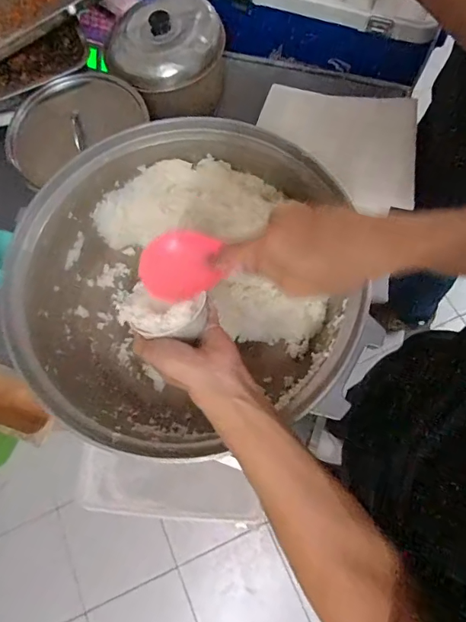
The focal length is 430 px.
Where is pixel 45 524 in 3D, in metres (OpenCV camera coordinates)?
(-0.599, 0.671, 1.383)

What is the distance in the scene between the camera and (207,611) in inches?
51.46

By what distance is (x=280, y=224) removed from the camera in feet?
1.138

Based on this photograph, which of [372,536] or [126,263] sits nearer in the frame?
[372,536]

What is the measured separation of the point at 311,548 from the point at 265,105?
0.851 m

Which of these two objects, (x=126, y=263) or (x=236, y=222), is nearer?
(x=236, y=222)

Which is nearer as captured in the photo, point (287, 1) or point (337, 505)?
point (337, 505)

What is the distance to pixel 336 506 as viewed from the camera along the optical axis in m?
0.376

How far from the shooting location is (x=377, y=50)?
2.689ft

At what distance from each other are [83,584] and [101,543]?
0.125 m

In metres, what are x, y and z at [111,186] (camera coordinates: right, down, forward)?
(-0.195, -0.201, 0.660)

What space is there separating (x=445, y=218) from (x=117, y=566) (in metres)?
1.404

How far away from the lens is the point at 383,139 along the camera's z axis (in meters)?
0.928

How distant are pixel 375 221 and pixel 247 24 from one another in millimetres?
771

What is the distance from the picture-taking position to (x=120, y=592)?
1.326 m

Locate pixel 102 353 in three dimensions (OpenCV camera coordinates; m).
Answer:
(-0.214, 0.068, 0.694)

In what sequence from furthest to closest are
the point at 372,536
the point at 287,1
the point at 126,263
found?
the point at 287,1 → the point at 126,263 → the point at 372,536

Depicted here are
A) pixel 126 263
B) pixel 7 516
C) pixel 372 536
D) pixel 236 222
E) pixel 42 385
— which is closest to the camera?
pixel 372 536

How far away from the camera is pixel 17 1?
79.0cm

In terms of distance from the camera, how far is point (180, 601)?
51.86 inches

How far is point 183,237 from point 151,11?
22.67 inches

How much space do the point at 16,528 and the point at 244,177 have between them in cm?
131.8

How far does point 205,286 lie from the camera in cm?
40.5
